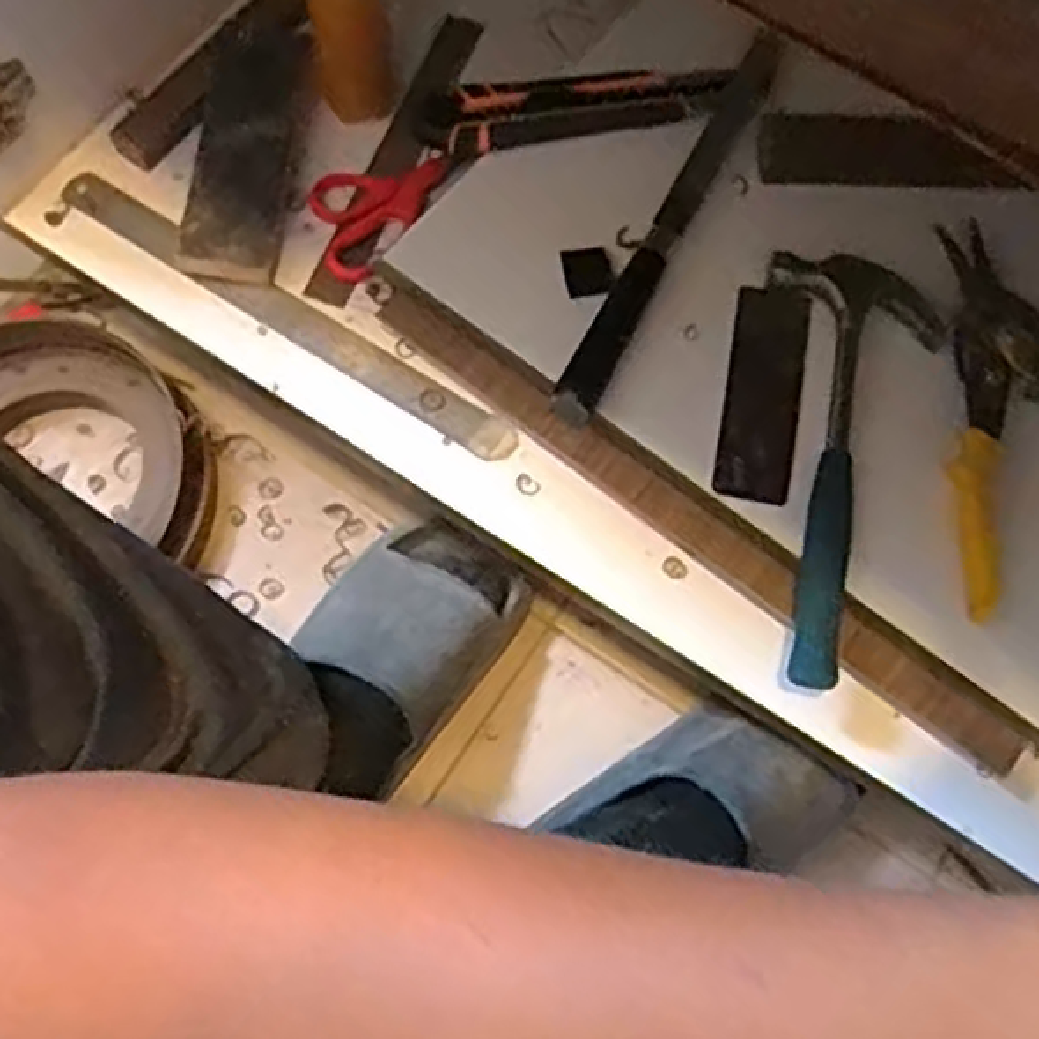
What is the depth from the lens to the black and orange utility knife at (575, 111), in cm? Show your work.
Opposite edges: (415, 131), (733, 74)
Real span across the line of sight ≈ 19.9 cm
Span in the image = sqrt((733 - 415)^2 + (131 - 74)^2) = 323 px
Focal length ≈ 1070 px
Distance = focal length * real span / span in the image = 1070 * 19.9 / 323 = 65.9 cm
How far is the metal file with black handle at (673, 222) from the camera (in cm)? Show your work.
Opposite edges: (778, 39), (563, 418)
Real span across the line of sight ≈ 25.6 cm
Span in the image = sqrt((778 - 563)^2 + (418 - 39)^2) = 436 px
Distance = focal length * real span / span in the image = 1070 * 25.6 / 436 = 62.8 cm
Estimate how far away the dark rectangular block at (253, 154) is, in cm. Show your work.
Opposite edges: (275, 25), (224, 277)
Real span across the line of sight ≈ 16.1 cm
Span in the image = sqrt((275 - 224)^2 + (277 - 25)^2) = 257 px
Distance = focal length * real span / span in the image = 1070 * 16.1 / 257 = 67.0 cm
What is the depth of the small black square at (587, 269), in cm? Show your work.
Opposite edges: (563, 277), (613, 267)
Real span across the line of sight ≈ 3.0 cm
Span in the image = sqrt((613 - 563)^2 + (277 - 267)^2) = 51 px
Distance = focal length * real span / span in the image = 1070 * 3.0 / 51 = 62.9 cm
